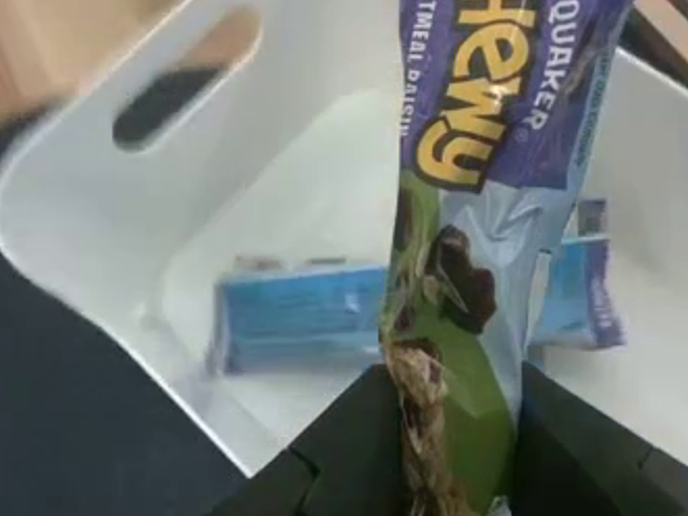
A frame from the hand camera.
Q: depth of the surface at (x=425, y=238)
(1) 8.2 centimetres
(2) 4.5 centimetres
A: (1)
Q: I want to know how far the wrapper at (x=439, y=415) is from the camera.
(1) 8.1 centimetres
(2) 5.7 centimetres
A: (1)
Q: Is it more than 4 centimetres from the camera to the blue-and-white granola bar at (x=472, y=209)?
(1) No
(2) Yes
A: (2)
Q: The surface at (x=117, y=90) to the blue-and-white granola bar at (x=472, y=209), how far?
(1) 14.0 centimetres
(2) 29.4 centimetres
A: (1)
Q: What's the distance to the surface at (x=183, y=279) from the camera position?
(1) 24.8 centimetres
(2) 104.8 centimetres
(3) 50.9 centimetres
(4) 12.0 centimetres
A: (1)
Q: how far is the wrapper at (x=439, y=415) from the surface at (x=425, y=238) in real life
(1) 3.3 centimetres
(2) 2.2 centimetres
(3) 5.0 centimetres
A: (2)
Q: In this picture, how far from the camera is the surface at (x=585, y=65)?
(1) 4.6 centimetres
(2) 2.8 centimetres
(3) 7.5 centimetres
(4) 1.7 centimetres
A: (3)
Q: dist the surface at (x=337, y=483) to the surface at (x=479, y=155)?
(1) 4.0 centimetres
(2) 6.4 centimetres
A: (1)
